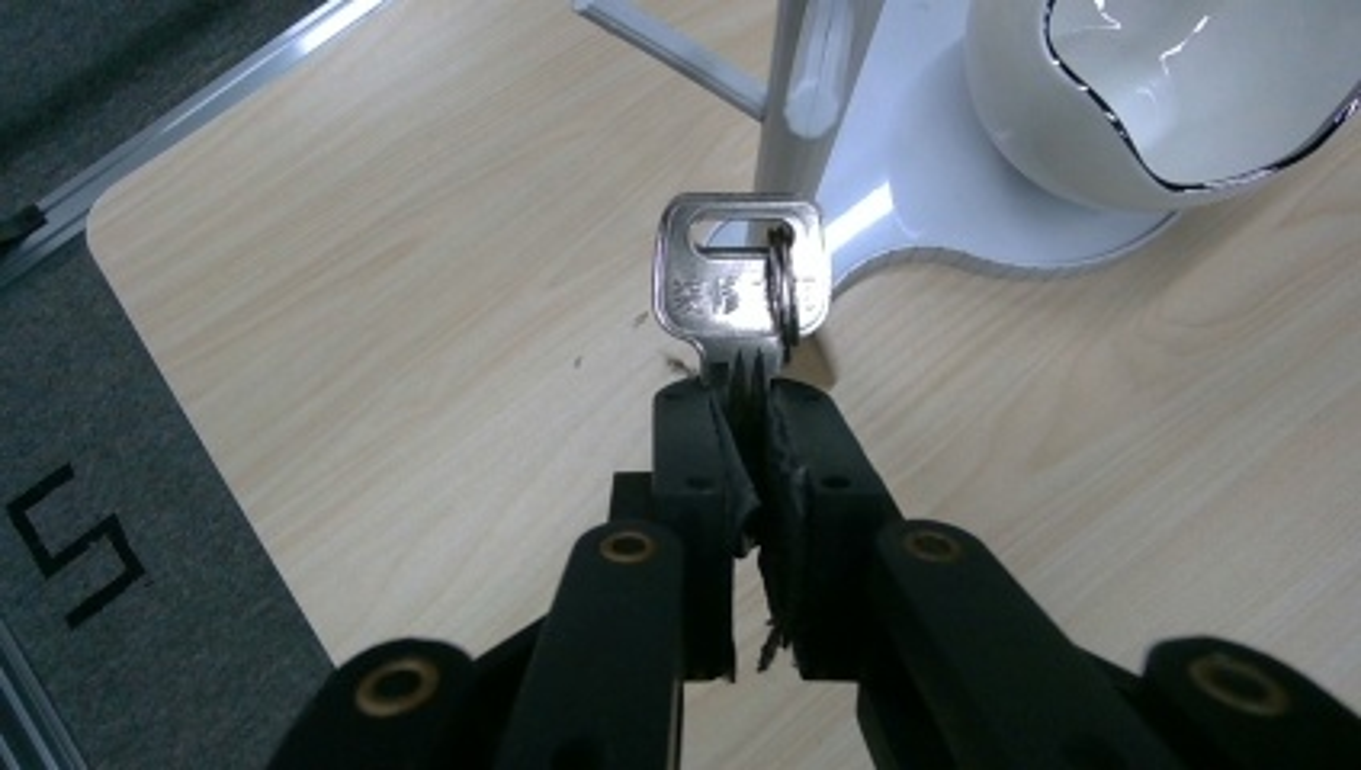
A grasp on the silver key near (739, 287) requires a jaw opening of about 3.0 cm.
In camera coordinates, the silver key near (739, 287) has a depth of 11.7 cm.
